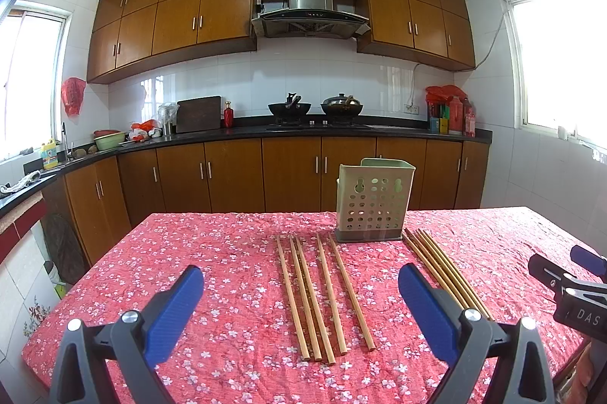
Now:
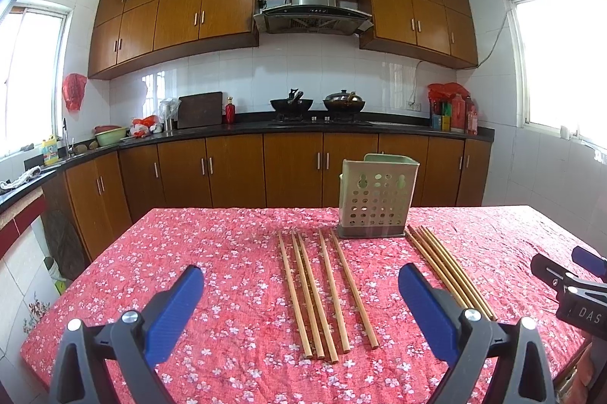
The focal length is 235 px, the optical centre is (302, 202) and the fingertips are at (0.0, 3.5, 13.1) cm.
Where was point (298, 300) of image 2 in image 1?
[295, 304]
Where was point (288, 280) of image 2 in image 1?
[286, 284]
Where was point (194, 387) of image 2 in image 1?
[194, 389]
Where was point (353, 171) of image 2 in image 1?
[350, 176]
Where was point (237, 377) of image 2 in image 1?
[236, 379]
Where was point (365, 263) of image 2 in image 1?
[362, 266]
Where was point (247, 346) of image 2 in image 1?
[246, 348]
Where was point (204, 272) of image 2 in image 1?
[203, 275]
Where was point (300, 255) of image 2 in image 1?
[298, 259]
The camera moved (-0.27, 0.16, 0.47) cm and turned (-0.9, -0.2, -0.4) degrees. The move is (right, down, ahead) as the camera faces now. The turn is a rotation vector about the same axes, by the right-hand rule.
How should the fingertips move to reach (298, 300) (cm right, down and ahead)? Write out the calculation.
In image 1: (295, 304)
Lens distortion: small
Without the rotation = (295, 304) rotated by (0.9, 0.2, 0.4) degrees = (295, 300)
Shift in x = 295 - 298 = -3 px, too small to triangulate
Depth ≈ 27.7 cm
Right of the camera ≈ -0.6 cm
Down from the camera ≈ 12.4 cm
From the fingertips = (right, down, depth) - fingertips = (-0.6, 12.4, 27.7) - (0.0, 3.5, 13.1) = (-0.6, 8.9, 14.6) cm
Between the fingers? no
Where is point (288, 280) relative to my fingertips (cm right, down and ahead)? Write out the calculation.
In image 1: (286, 284)
Lens distortion: small
Without the rotation = (286, 284) rotated by (0.9, 0.2, 0.4) degrees = (286, 280)
Shift in x = 286 - 288 = -2 px, too small to triangulate
Depth ≈ 30.9 cm
Right of the camera ≈ -2.0 cm
Down from the camera ≈ 10.8 cm
From the fingertips = (right, down, depth) - fingertips = (-2.0, 10.8, 30.9) - (0.0, 3.5, 13.1) = (-2.0, 7.3, 17.8) cm
Between the fingers? no
